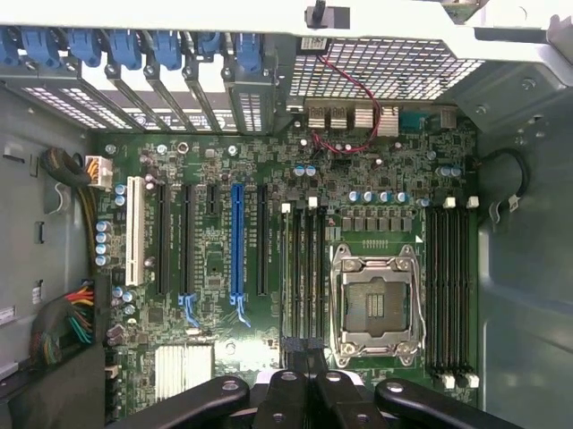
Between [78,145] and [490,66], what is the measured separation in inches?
11.51

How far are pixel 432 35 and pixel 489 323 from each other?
24.3cm

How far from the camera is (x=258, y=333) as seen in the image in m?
0.29

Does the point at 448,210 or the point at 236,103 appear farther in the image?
the point at 448,210

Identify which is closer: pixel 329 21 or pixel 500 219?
pixel 329 21

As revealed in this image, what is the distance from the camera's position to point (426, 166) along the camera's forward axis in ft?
1.00

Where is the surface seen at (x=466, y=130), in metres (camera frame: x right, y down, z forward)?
(0.160, -0.078, 0.309)

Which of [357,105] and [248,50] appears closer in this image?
[248,50]

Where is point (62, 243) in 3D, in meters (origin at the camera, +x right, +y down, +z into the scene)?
(-0.162, 0.018, 0.254)

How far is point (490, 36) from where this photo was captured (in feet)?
0.56

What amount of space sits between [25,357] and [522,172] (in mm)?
351

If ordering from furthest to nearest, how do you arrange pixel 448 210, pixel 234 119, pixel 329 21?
1. pixel 448 210
2. pixel 234 119
3. pixel 329 21

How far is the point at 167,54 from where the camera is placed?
17.5 cm

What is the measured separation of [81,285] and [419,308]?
26.8cm

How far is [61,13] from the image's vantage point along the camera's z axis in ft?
0.47

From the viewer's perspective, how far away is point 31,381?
0.632 ft

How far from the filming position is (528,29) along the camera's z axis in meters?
0.17

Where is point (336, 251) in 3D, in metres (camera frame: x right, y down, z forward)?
(0.043, 0.028, 0.298)

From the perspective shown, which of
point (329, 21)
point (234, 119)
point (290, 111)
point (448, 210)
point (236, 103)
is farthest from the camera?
point (448, 210)

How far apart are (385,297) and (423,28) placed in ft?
0.69

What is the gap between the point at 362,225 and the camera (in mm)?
295

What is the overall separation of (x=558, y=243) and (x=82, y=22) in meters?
0.29

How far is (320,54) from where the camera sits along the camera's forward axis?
0.17m
